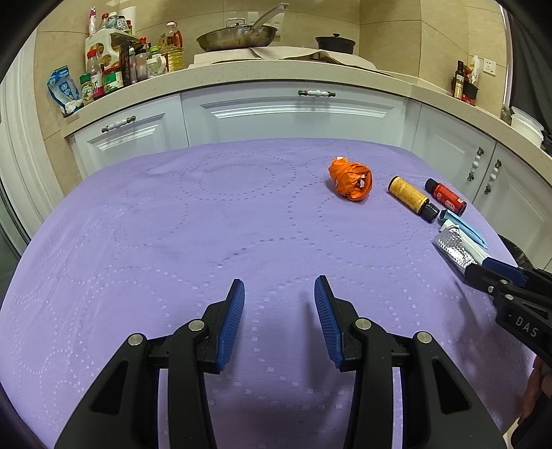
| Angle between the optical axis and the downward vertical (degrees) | 49 |
